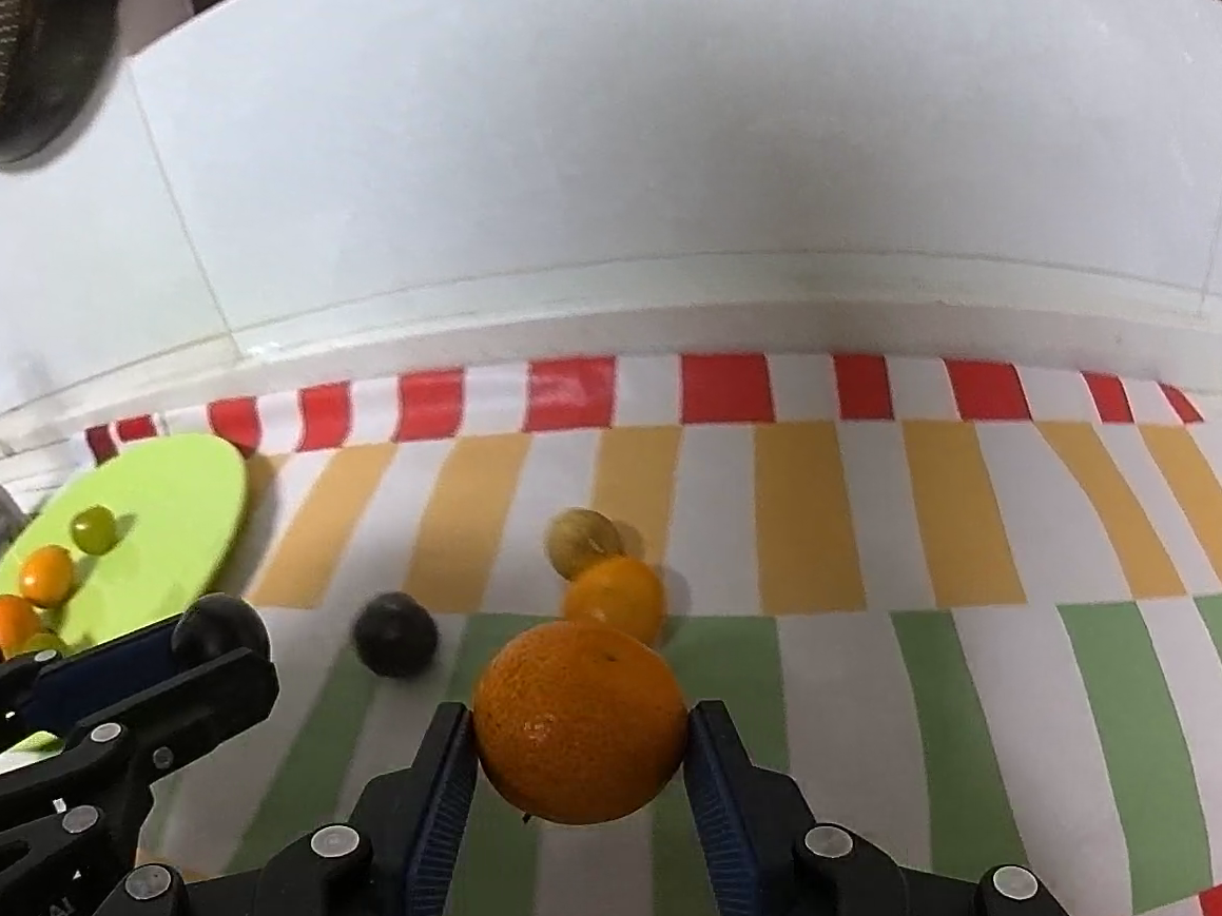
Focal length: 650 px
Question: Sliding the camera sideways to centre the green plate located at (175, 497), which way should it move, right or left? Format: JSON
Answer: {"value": "left"}

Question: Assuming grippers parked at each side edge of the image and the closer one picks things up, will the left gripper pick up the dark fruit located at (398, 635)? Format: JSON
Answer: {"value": "yes"}

